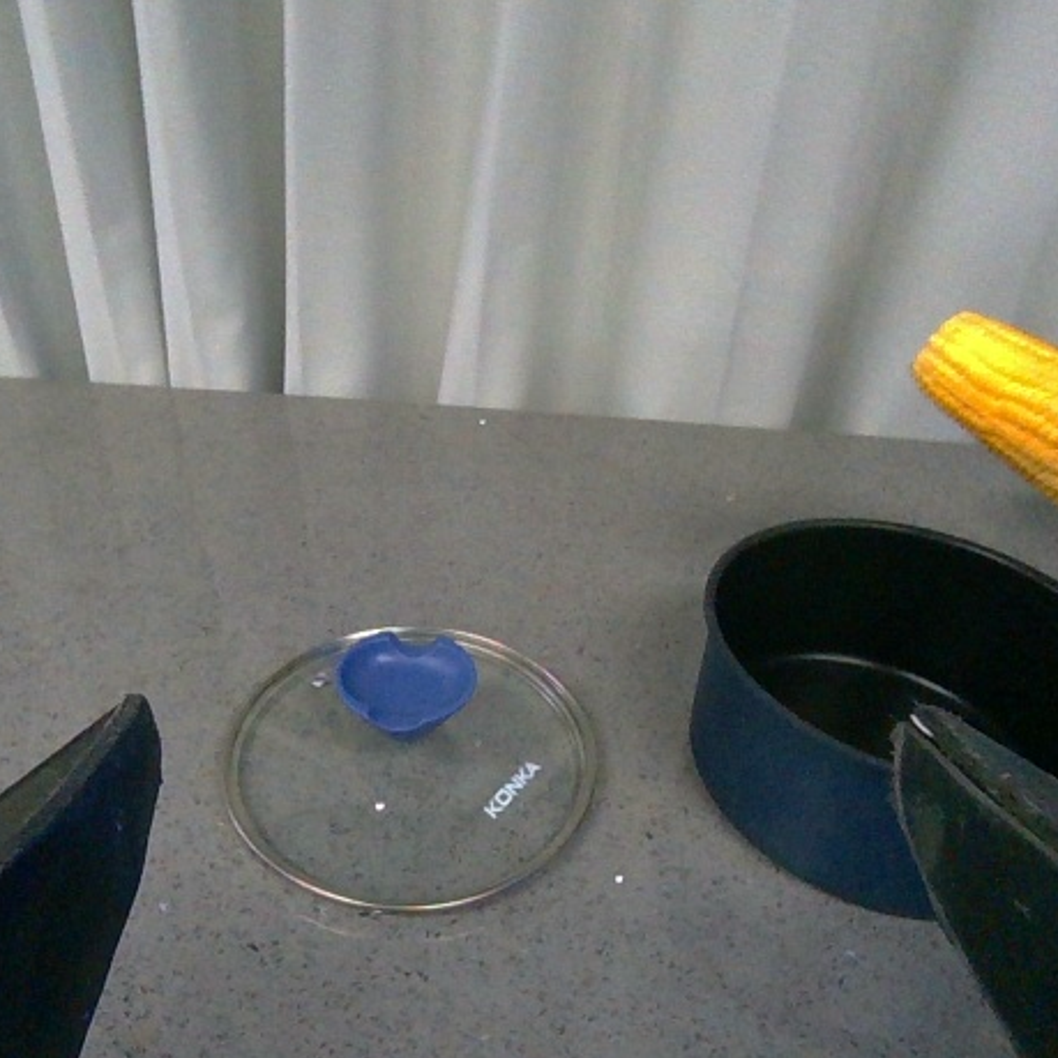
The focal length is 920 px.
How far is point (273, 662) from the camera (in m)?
0.480
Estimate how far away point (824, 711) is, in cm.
44.7
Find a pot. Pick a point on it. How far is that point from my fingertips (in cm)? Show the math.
Where the fingertips would meet: pixel (515, 736), depth: about 10.2 cm
Pot: pixel (847, 625), depth: about 46.6 cm
Ahead = object depth - fingertip depth = 46.6 - 10.2 = 36.4 cm
Right of the fingertips: about 20.1 cm
Down from the fingertips: about 2.1 cm
Straight-line distance = sqrt(ahead^2 + right^2 + down^2) = sqrt(36.4^2 + 20.1^2 + 2.1^2) = 41.6 cm
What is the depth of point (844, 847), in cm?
34.4
